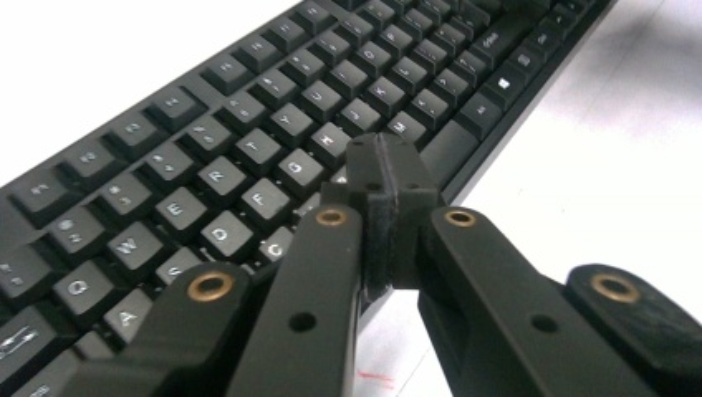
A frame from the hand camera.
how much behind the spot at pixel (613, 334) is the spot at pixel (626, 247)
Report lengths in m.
0.109
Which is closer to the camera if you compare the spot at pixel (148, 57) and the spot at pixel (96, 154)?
spot at pixel (96, 154)
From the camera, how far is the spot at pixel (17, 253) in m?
0.117
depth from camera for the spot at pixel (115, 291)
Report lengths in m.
0.116
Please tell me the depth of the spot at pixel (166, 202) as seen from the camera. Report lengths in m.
0.131
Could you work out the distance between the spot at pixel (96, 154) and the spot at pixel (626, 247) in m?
0.227
